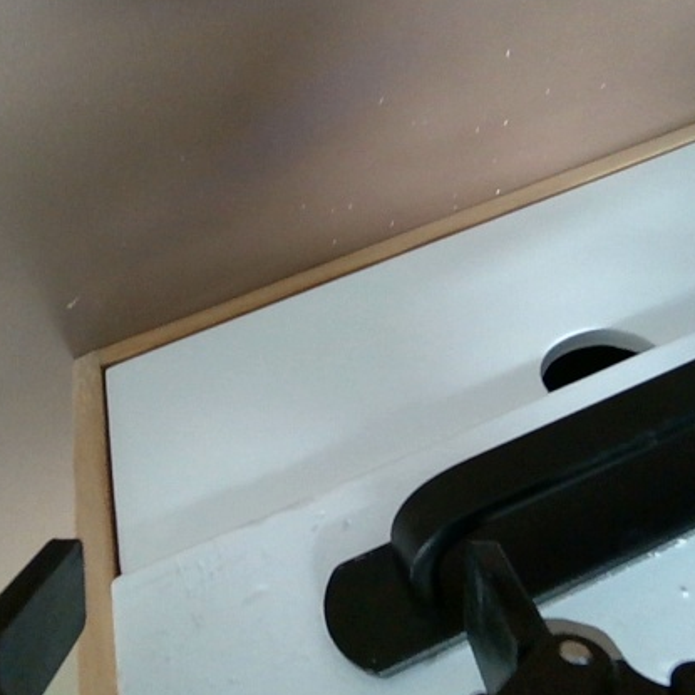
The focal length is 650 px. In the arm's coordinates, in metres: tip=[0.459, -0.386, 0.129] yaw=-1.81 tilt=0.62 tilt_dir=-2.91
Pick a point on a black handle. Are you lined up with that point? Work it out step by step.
Black handle: pixel (615, 488)
Where the gripper would land if it went straight down: (189, 277)
Offset right in the picture ≈ 0.087 m
Offset up in the picture ≈ 0.009 m, after correcting for the viewing angle (in raw pixels, the point is below the landing spot)
Picture right, in the arm's axes = (cos(yaw), sin(yaw)) = (cos(-1.81), sin(-1.81)) = (-0.237, -0.972)
Picture up, in the arm's axes = (-sin(yaw), cos(yaw)) = (0.972, -0.237)
Move = offset right × picture right + offset up × picture up = 0.087 × (-0.237, -0.972) + 0.009 × (0.972, -0.237) = (-0.012, -0.087) m
Target = tip + move = (0.459, -0.386) + (-0.012, -0.087) = (0.447, -0.473) m
Distance to move = √((-0.012)² + (-0.087)²) = 0.088 m
Lined up (within 0.02 m)? 0.088 ≥ 0.02, so no
